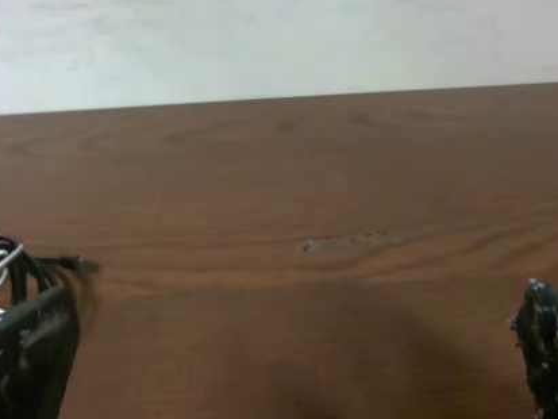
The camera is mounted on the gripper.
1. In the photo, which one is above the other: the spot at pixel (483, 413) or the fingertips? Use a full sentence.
In the photo, the fingertips are above the spot at pixel (483, 413).
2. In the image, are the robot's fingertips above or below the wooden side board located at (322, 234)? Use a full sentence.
The robot's fingertips appear below the wooden side board located at (322, 234) in the image.
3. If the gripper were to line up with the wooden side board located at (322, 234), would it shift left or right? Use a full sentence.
For alignment with the wooden side board located at (322, 234), the direction of travel is right.
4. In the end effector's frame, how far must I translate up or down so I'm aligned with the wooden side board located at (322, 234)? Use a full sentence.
The up/down offset of the wooden side board located at (322, 234) from the tool axis, in the gripper frame, is 128mm down.
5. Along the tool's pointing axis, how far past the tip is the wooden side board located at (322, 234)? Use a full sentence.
The along-axis distance from the fingertips to the wooden side board located at (322, 234) works out to 243mm.
